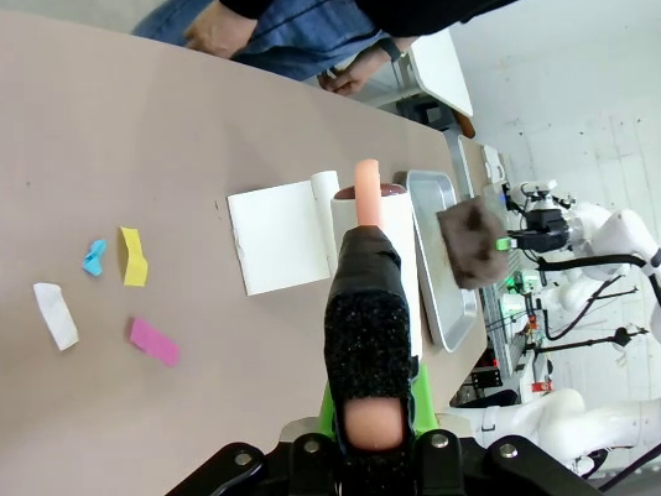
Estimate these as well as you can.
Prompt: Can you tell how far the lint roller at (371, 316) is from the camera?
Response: Approx. 0.090 m.

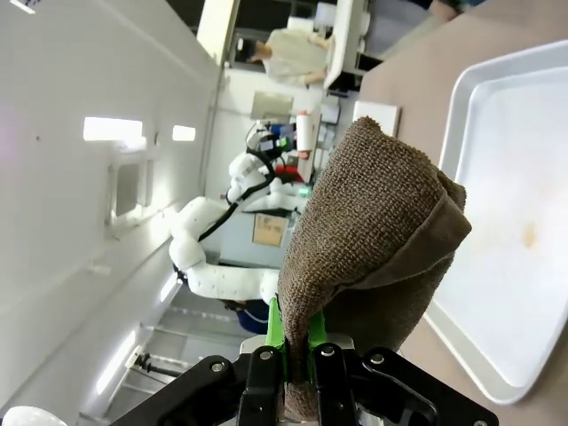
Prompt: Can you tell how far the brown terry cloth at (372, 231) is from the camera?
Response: Approx. 0.106 m.

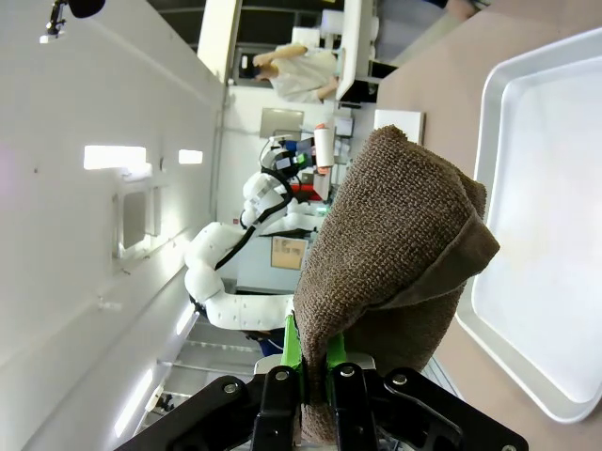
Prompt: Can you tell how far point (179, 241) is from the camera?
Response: Approx. 4.419 m.

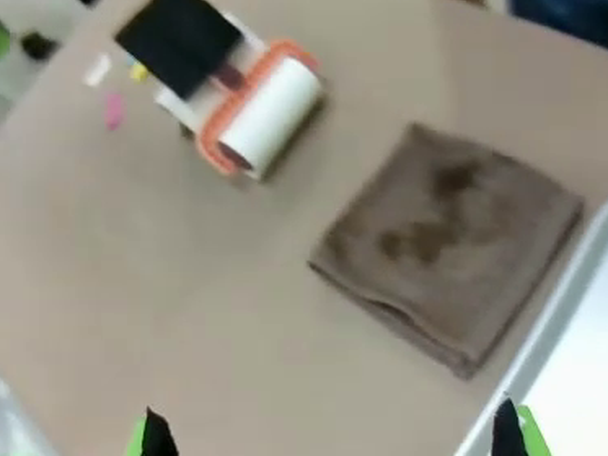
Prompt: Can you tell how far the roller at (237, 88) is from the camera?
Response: Approx. 0.523 m.

